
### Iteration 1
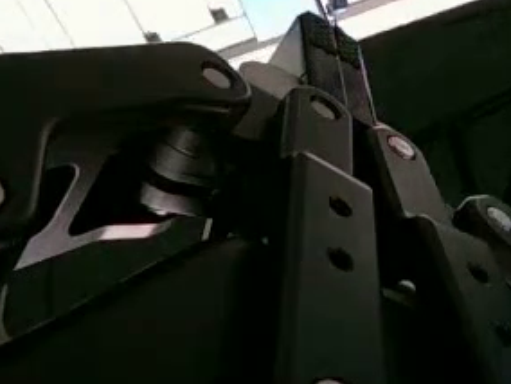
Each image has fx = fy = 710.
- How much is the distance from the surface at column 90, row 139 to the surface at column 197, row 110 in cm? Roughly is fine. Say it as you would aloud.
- Two centimetres.
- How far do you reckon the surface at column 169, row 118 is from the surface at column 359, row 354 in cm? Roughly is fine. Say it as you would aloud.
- Five centimetres.
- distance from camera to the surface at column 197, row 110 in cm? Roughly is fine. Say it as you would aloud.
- Eleven centimetres.
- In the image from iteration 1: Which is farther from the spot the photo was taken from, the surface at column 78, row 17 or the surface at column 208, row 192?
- The surface at column 78, row 17.
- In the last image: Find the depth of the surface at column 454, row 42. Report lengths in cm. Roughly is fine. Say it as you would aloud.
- One hundred twenty-six centimetres.

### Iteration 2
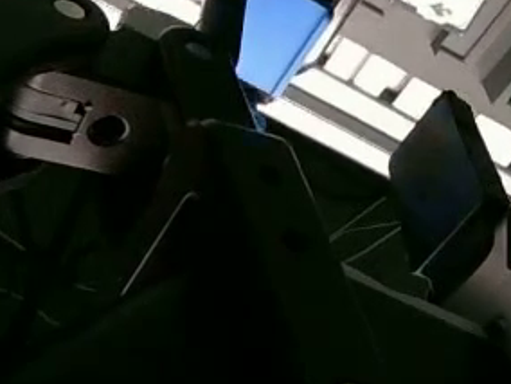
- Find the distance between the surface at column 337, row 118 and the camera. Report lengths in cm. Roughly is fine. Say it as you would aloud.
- Thirty-six centimetres.
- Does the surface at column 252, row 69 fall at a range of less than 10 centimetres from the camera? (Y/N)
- N.

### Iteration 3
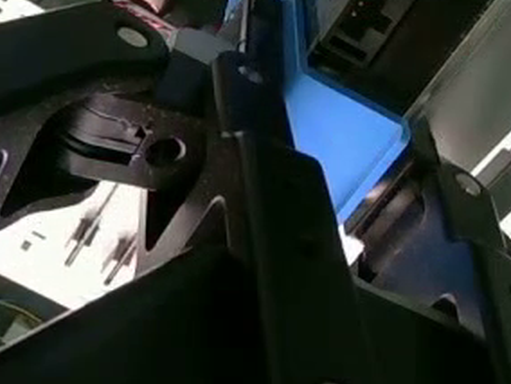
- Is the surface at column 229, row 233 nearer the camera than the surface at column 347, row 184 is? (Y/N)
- Y.
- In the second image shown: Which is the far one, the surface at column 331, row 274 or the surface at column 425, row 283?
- The surface at column 425, row 283.
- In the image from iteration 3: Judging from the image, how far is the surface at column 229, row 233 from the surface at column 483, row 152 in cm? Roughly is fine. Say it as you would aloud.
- Thirty-two centimetres.
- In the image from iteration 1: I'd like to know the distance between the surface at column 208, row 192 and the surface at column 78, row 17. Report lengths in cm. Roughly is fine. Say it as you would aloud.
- Twenty-nine centimetres.
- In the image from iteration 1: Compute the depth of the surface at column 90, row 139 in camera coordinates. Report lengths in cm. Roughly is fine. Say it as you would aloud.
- Ten centimetres.
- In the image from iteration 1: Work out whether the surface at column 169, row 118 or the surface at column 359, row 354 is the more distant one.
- The surface at column 169, row 118.
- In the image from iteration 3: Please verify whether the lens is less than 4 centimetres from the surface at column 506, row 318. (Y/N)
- N.
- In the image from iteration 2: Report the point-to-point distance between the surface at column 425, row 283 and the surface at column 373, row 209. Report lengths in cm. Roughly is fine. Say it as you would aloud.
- One hundred thirty-four centimetres.
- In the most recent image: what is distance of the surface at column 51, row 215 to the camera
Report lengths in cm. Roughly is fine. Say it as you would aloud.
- Fifty-nine centimetres.
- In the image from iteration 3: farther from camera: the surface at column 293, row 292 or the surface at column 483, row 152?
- The surface at column 483, row 152.
